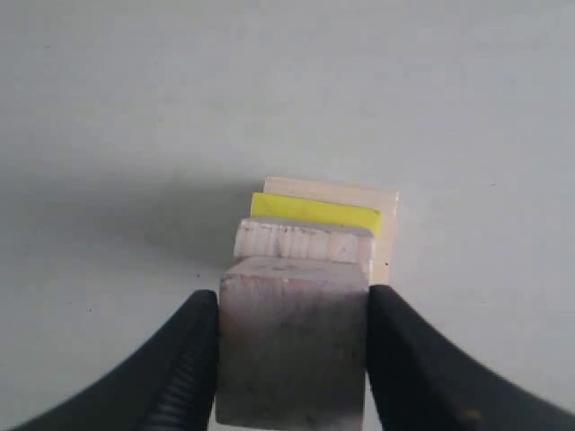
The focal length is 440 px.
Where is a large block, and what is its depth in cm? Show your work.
Location: (292, 364)
Opposite edges: (220, 341), (364, 346)
Size in the image = √((364 − 220)² + (346 − 341)²) = 144 px
Real size ≈ 3.5 cm
Distance from the camera = focal length × real size ÷ size in the image = 440 × 3.5 ÷ 144 = 10.7 cm
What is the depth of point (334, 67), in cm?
33.9
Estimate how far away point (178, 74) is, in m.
0.36
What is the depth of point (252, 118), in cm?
35.1
